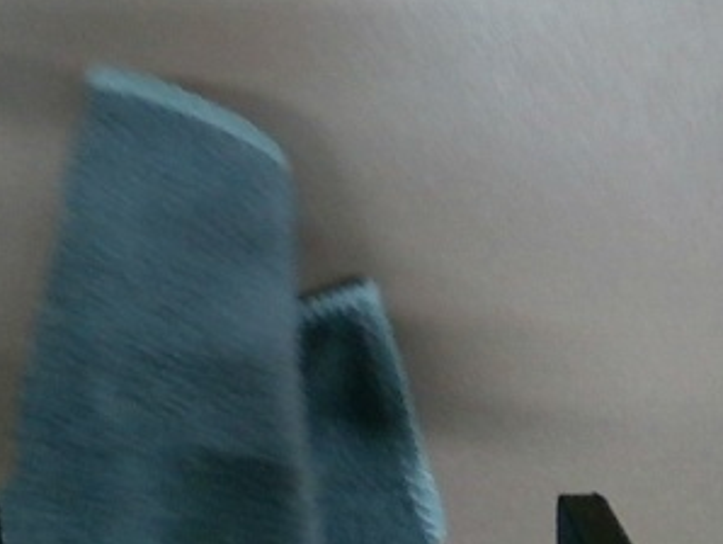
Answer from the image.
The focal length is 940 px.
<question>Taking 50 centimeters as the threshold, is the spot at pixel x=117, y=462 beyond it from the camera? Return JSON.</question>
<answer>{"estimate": false}</answer>
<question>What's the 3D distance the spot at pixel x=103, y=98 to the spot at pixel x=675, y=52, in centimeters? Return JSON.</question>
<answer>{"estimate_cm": 13.5}</answer>
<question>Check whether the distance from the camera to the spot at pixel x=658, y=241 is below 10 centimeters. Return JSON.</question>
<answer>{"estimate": false}</answer>
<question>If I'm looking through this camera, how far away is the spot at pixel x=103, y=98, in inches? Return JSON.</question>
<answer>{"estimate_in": 8.0}</answer>
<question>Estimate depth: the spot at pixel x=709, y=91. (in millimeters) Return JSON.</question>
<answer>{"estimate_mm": 226}</answer>
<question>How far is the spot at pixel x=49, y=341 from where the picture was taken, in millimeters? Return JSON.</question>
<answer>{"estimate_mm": 197}</answer>
